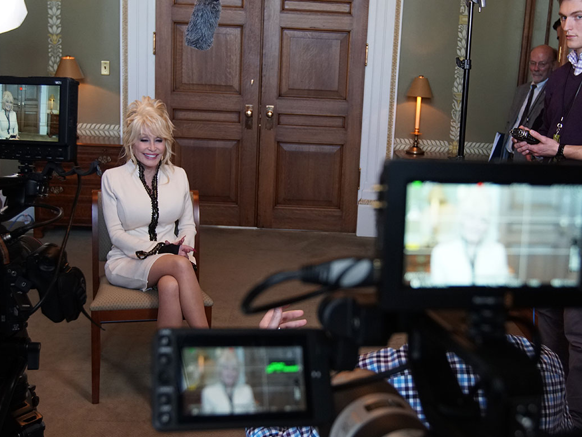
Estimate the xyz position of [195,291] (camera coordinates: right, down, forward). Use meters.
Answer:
(-0.37, 0.28, 2.65)

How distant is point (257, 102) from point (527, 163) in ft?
15.5

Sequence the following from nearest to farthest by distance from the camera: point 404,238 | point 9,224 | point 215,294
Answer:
1. point 404,238
2. point 215,294
3. point 9,224

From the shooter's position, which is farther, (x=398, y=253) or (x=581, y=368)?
(x=581, y=368)

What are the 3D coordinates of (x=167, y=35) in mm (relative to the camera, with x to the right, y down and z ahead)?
(-926, -1376, 5171)

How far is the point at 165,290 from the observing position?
2.61m

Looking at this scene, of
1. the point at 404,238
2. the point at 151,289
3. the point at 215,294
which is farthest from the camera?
the point at 215,294

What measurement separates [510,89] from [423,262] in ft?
15.9

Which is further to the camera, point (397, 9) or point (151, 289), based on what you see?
point (397, 9)

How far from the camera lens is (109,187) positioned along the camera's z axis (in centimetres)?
279

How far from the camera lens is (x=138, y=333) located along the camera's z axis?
3.38 metres

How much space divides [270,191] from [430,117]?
1349 mm

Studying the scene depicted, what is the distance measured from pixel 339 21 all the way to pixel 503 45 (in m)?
1.23

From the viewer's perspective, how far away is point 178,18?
5.13 meters

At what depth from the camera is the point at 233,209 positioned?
543 centimetres

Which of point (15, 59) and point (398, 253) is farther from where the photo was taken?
point (15, 59)

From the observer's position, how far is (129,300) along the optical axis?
2.63m

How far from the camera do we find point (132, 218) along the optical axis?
2813mm

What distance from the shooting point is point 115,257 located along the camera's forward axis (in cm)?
281

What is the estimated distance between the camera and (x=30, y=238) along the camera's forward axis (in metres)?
1.67

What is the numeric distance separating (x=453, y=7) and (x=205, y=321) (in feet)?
11.3

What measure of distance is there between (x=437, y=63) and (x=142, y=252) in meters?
3.19

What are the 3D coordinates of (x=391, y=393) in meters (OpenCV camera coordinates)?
(0.11, 0.19, 0.74)
